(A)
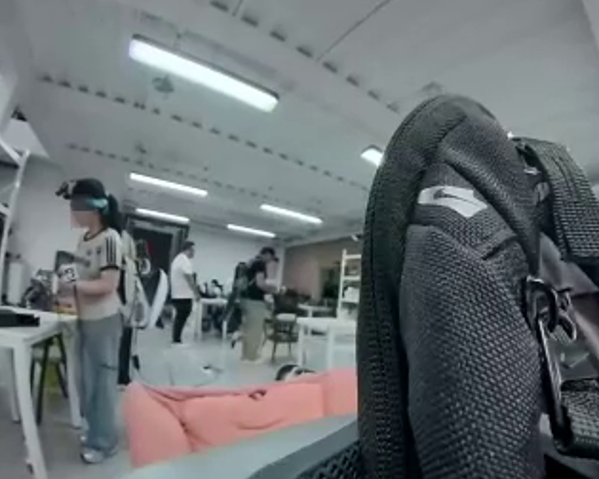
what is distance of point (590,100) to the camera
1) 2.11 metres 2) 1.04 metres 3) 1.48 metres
3)
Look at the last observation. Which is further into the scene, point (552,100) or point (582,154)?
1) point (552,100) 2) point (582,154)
2)
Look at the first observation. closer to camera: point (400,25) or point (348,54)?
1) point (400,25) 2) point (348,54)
1)
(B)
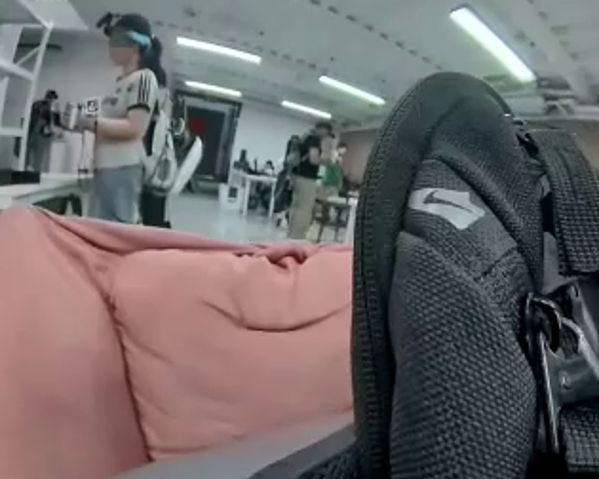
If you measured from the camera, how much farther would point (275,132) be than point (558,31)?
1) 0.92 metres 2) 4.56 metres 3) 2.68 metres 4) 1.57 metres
2)
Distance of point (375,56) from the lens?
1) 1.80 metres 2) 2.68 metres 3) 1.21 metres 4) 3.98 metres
4)
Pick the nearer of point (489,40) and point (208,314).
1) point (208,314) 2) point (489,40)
1)
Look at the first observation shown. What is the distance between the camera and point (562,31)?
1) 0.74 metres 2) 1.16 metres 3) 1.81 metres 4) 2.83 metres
2)
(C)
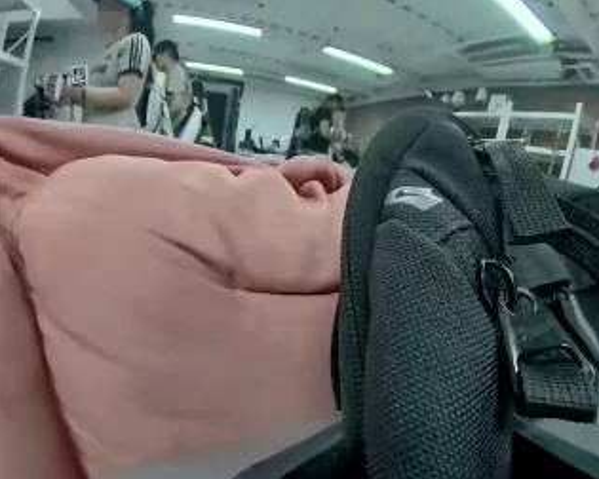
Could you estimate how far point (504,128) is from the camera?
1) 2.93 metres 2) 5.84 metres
1)
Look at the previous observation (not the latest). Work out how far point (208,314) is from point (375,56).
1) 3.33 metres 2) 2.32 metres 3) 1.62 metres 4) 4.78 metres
4)
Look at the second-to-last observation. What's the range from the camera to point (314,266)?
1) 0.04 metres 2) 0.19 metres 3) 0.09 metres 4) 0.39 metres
4)
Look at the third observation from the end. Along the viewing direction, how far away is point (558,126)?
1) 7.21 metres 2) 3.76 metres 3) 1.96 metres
3)
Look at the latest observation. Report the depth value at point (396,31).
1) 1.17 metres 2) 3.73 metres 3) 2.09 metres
2)
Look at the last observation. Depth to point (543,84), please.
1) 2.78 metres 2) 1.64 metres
1)
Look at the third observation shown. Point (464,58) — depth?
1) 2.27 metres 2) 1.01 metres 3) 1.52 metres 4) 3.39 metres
4)
